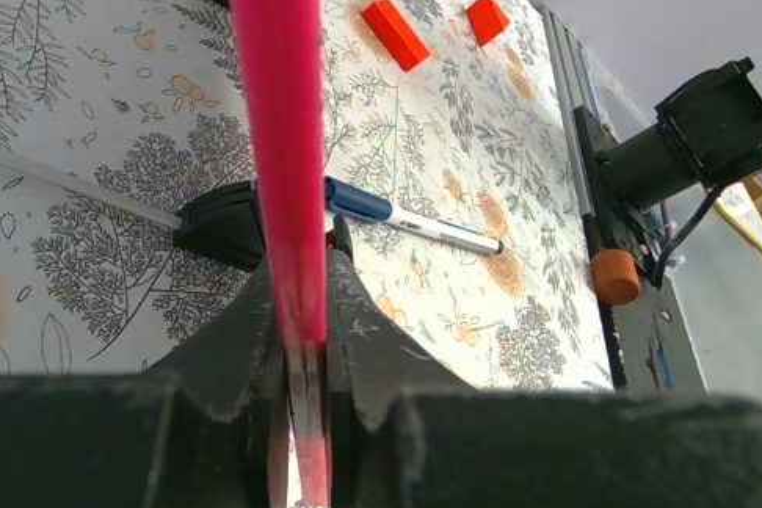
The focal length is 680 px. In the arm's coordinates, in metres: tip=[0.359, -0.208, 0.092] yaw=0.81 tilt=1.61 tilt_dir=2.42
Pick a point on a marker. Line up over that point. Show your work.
Marker: at (355, 204)
Going straight down, the gripper lands at: (125, 395)
Offset right in the image ≈ 0.090 m
Offset up in the image ≈ 0.119 m
Image right, in the arm's axes = (cos(yaw), sin(yaw)) = (cos(0.81), sin(0.81)) = (0.689, 0.724)
Image up, in the arm's axes = (-sin(yaw), cos(yaw)) = (-0.724, 0.689)
Move = offset right * image right + offset up * image up = 0.090 * (0.689, 0.724) + 0.119 * (-0.724, 0.689) = (-0.024, 0.147) m
Goal = tip + move = (0.359, -0.208) + (-0.024, 0.147) = (0.335, -0.061) m
Distance to move = sqrt((-0.024)^2 + 0.147^2) = 0.149 m
Lined up already (within 0.02 m)? 0.149 >= 0.02, so no
